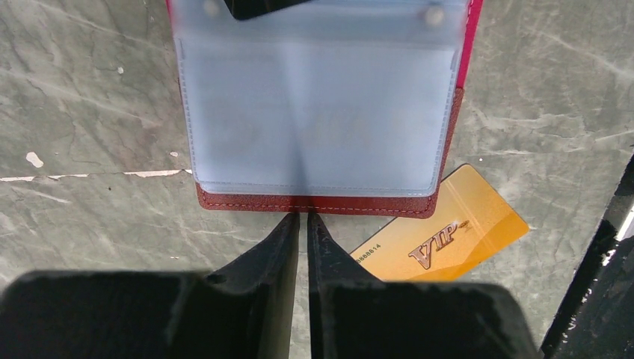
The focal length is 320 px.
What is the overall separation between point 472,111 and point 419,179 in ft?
0.111

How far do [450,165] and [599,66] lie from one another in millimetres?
62

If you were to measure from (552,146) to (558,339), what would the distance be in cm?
13.8

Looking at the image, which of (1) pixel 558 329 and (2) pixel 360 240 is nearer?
(2) pixel 360 240

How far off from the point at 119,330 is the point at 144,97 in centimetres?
11.5

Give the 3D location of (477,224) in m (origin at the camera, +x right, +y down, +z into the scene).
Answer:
(0.077, 0.020, 0.153)

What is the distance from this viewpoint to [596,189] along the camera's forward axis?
5.67 inches

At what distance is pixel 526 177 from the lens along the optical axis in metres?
0.141

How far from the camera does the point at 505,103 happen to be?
0.125 m

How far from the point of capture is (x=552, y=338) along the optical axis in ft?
0.649

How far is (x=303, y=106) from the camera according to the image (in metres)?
0.115

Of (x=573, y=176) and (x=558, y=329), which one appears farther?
(x=558, y=329)

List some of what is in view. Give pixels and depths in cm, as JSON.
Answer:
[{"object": "orange-gold VIP card", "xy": [448, 235], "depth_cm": 15.6}, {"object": "red card holder", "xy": [314, 203], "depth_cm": 14.0}]

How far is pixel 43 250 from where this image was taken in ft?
0.531

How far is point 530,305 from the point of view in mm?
182

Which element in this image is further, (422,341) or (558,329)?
(558,329)

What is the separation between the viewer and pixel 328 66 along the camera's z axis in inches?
4.28

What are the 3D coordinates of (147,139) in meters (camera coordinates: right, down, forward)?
(-0.069, -0.017, 0.132)
